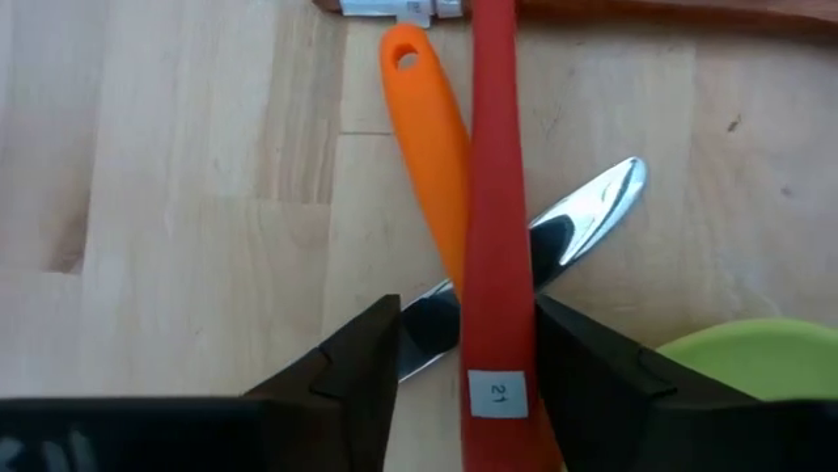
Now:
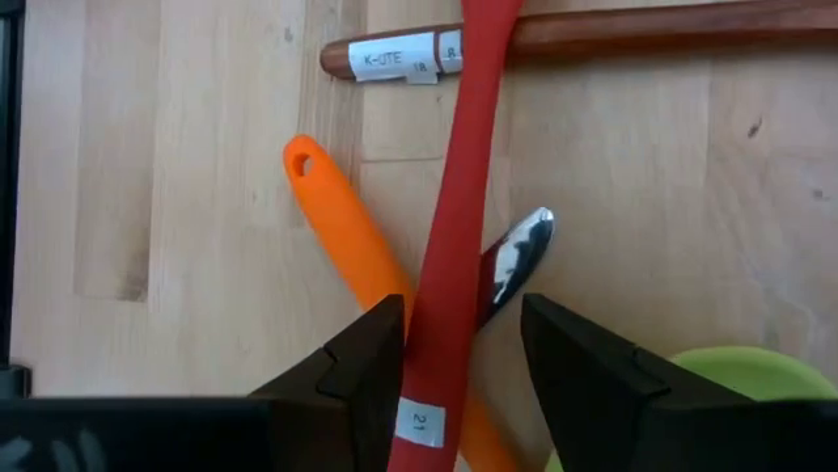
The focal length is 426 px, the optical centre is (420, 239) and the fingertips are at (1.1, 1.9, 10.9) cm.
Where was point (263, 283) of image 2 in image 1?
[222, 258]
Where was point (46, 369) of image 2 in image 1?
out of view
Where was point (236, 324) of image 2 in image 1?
[187, 302]
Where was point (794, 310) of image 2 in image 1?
[760, 302]
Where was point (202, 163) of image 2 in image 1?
[156, 122]
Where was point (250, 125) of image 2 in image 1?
[216, 79]
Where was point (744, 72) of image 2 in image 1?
[727, 63]
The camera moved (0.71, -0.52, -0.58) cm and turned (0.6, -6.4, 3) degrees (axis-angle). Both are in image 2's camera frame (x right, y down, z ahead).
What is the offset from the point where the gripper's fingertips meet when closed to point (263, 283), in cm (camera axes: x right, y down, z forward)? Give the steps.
In image 1: (222, 258)
Lens distortion: small
Without the rotation = (222, 258) rotated by (-0.6, 6.4, -3) degrees = (278, 270)
Shift in x = 278 - 263 = 15 px
Pixels from centre = 278 - 420 = -142 px
Depth = (focal length × move right - pixels from centre × move ahead) / shift = (426 × 0.71 - (-142) × (-0.58)) / 15 = (302.46 - 82.36) / 15 = 220.1 / 15 = 14.7 cm
Right of the camera = (x - centre x) × depth / focal length = (263 - 420) × 14.7 / 426 = -5.4 cm
Down from the camera = (y - centre y) × depth / focal length = (283 - 239) × 14.7 / 426 = 1.5 cm
From the fingertips = (right, down, depth) - fingertips = (-5.4, 1.5, 14.7) - (1.1, 1.9, 10.9) = (-6.5, -0.4, 3.8) cm
Would the fingertips close on that exact spot? no
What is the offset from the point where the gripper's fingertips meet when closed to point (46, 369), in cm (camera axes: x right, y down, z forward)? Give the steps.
In image 1: out of view, so can't triangulate
Estimated depth ≈ 20.2 cm
Right of the camera ≈ -18.0 cm
Down from the camera ≈ 6.2 cm
From the fingertips = (right, down, depth) - fingertips = (-18.0, 6.2, 20.2) - (1.1, 1.9, 10.9) = (-19.1, 4.3, 9.3) cm
Would the fingertips close on that exact spot? no
